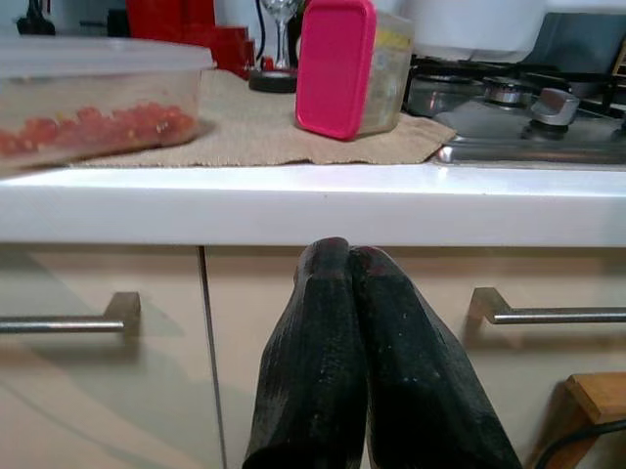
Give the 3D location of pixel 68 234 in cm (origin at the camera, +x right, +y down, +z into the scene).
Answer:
(-13.6, 0.4, 21.8)

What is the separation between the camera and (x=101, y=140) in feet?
0.755

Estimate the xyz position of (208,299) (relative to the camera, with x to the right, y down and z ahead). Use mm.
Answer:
(-71, 48, 268)

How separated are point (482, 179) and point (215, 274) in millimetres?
177

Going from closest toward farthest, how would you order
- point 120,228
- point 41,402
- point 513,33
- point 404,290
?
point 404,290 → point 120,228 → point 41,402 → point 513,33

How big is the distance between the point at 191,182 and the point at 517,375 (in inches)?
11.44

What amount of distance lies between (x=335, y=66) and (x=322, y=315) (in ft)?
0.832

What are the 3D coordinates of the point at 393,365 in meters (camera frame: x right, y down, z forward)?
(0.012, 0.021, 0.060)

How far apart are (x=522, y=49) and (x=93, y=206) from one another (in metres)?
0.550

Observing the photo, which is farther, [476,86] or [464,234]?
[476,86]

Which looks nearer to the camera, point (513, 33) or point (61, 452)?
point (61, 452)

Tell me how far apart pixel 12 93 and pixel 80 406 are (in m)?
0.232

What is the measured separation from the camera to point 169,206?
0.708ft

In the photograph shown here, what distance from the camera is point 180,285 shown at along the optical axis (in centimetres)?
25.5

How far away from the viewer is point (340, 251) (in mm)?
90

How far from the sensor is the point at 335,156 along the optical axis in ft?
0.841

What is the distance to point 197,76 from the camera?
25.1cm

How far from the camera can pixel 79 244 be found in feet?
0.764

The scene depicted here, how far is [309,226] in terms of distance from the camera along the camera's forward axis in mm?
226

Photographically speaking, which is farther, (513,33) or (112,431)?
(513,33)

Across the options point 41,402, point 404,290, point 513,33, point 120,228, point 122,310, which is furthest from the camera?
point 513,33

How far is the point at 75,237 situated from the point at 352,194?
0.514ft

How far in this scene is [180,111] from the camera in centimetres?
25.5
